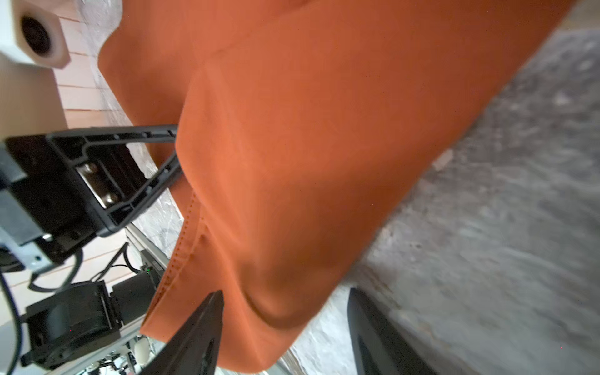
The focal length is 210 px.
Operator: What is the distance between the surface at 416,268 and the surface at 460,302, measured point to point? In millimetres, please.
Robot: Roughly 15 mm.
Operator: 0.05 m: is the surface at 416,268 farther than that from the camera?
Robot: yes
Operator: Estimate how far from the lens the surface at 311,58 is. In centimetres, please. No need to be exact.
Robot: I'd estimate 7 cm.
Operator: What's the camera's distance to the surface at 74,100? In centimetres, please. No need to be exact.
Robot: Close to 48 cm.
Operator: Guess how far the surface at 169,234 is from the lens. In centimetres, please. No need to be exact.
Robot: Its depth is about 29 cm.
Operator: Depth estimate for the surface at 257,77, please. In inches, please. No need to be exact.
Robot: Roughly 3 in from the viewpoint.
